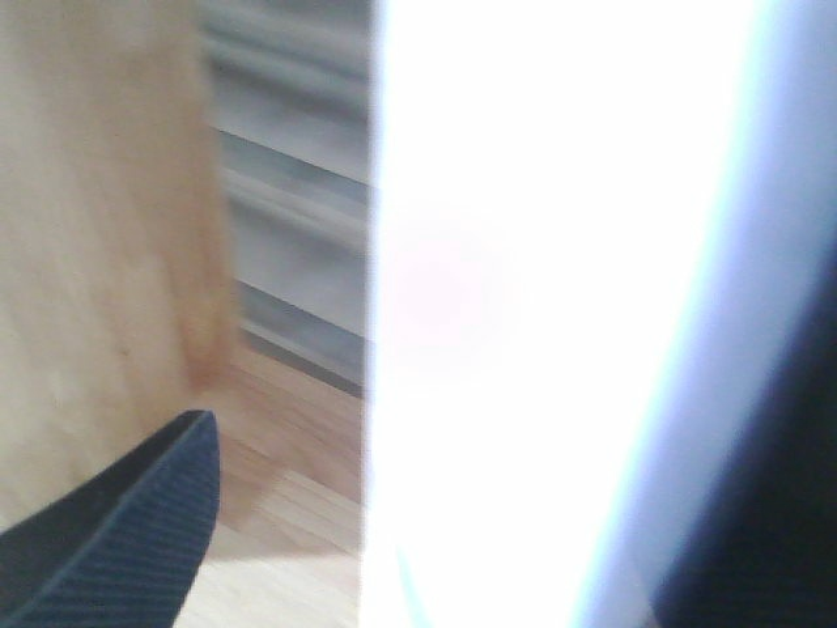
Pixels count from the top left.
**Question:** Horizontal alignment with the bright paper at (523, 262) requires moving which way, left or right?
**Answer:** right

